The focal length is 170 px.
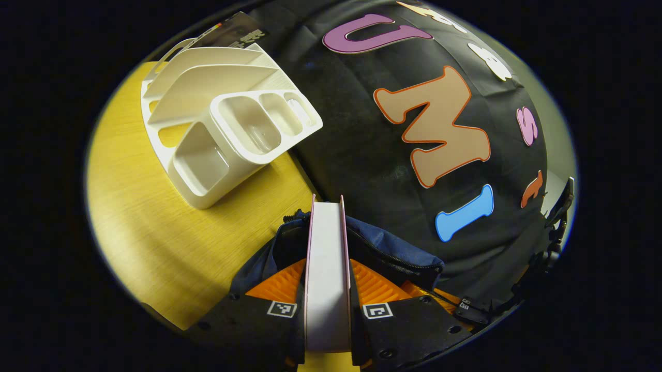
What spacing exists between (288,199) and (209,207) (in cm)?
22.1

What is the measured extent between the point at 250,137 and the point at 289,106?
0.326 feet

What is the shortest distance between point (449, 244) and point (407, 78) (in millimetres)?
685

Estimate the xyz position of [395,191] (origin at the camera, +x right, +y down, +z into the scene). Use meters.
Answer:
(0.204, 0.010, 0.492)

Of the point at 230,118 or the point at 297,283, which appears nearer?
the point at 297,283

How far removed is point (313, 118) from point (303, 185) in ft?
0.865

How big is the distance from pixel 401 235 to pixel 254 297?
606mm

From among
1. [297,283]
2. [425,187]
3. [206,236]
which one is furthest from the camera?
[425,187]

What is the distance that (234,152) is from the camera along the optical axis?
12.7cm

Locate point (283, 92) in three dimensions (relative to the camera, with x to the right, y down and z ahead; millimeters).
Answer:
(-80, -183, 227)

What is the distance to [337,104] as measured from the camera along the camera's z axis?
15.68 inches

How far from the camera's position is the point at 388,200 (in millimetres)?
514

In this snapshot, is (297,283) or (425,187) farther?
(425,187)

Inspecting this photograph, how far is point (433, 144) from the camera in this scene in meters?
0.389

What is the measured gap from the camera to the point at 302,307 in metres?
0.067

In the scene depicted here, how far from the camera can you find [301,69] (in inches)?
14.74

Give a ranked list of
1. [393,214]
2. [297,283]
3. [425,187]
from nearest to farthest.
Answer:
[297,283] < [425,187] < [393,214]

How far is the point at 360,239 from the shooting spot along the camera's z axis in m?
0.153

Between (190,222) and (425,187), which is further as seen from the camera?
(425,187)

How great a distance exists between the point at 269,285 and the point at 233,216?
0.600ft

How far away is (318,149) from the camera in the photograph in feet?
1.563

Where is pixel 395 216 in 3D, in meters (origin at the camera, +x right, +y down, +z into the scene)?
(0.225, 0.111, 0.539)

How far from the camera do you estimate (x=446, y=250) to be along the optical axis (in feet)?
1.737
